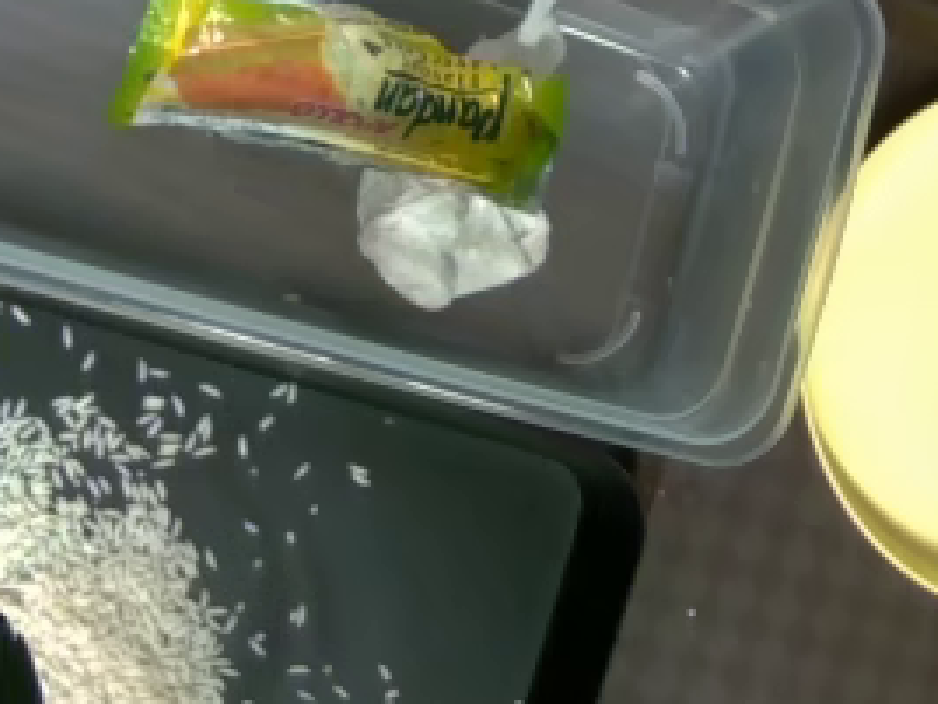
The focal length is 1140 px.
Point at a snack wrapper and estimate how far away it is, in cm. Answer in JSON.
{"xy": [299, 71], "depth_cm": 33.8}
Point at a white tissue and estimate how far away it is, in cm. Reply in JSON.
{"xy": [449, 243], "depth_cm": 34.2}
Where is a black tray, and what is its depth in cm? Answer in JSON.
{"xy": [463, 562], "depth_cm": 37.4}
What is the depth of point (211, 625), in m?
0.36
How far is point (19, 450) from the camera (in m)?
0.35
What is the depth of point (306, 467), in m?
0.37
